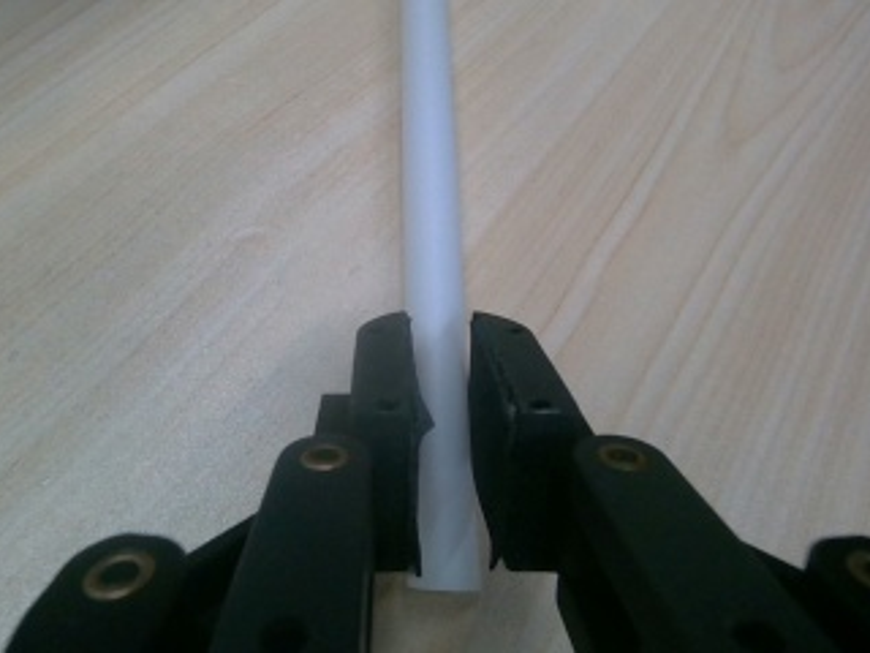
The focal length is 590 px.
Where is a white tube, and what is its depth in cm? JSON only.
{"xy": [433, 240], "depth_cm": 11.2}
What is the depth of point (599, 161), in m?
0.150
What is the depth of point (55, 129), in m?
0.131
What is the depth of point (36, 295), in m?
0.115
